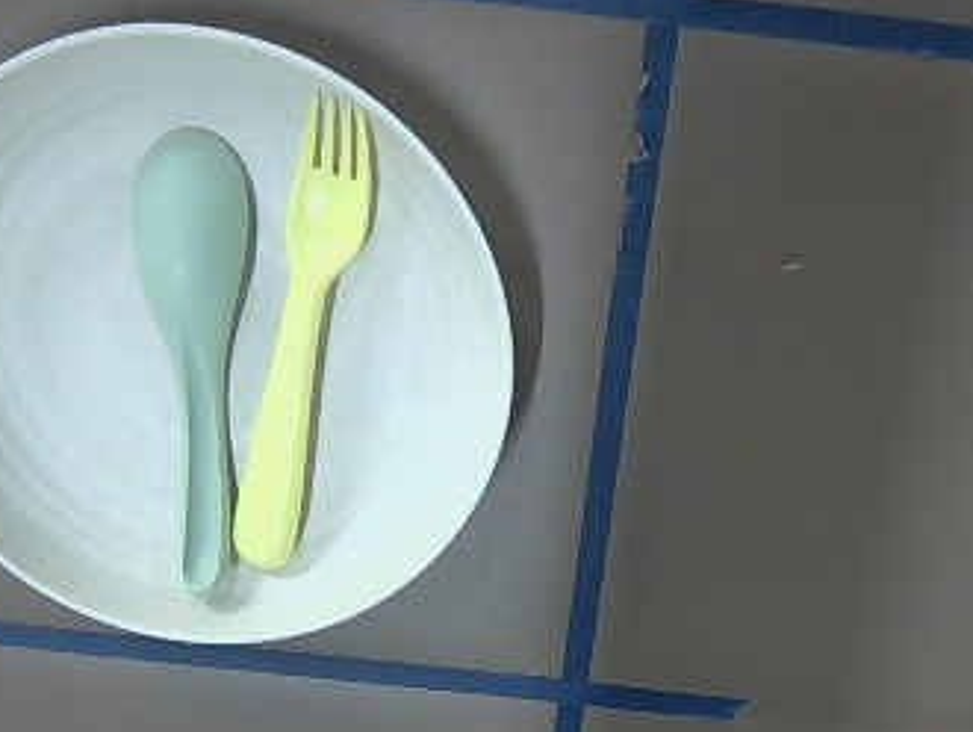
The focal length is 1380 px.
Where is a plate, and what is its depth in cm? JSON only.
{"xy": [22, 361], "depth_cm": 45.1}
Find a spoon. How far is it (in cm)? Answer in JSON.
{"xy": [193, 222], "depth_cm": 42.4}
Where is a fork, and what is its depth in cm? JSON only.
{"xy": [328, 208], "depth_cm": 42.7}
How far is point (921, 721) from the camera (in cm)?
50.2
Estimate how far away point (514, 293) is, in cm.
44.6
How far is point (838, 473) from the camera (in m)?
0.466
